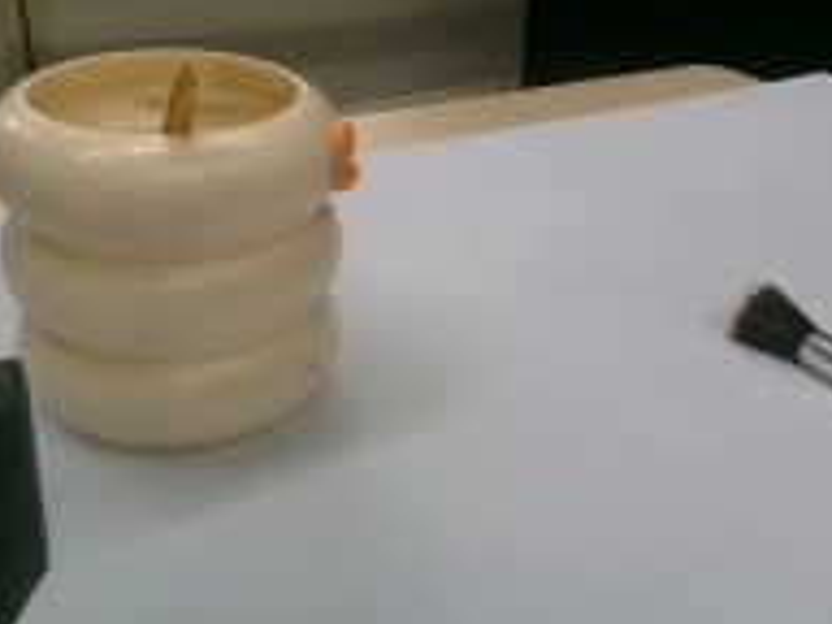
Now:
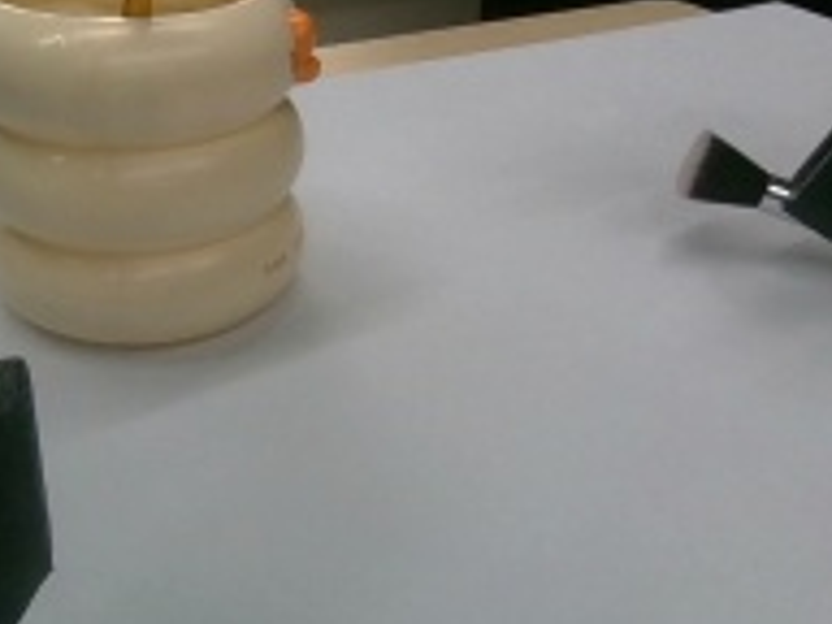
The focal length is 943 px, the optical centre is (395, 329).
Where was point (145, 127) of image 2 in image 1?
[183, 241]
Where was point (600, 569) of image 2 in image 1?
out of view
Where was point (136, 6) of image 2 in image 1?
[177, 124]
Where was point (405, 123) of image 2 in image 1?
[444, 204]
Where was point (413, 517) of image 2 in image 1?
out of view
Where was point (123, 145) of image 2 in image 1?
[161, 257]
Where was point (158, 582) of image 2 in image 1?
out of view
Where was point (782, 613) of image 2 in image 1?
out of view
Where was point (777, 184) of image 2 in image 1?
moved
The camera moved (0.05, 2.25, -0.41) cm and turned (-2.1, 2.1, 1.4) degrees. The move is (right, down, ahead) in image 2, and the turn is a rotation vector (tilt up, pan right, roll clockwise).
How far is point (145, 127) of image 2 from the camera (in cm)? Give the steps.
In image 1: (183, 241)
Lens distortion: small
With the camera's turn undone = (183, 241) rotated by (2.1, -2.1, -1.4) degrees = (143, 211)
Shift in y = 211 - 127 = 84 px
Pixels from centre = 211 - 329 = -118 px
Depth = (focal length * move down - pixels from centre * move ahead) / shift = (943 * 2.25 - (-118) * (-0.41)) / 84 = (2121.75 - 48.38) / 84 = 2073.37 / 84 = 24.7 cm
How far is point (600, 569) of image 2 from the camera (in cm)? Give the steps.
In image 1: out of view, so can't triangulate
Estimated depth ~ 22.7 cm
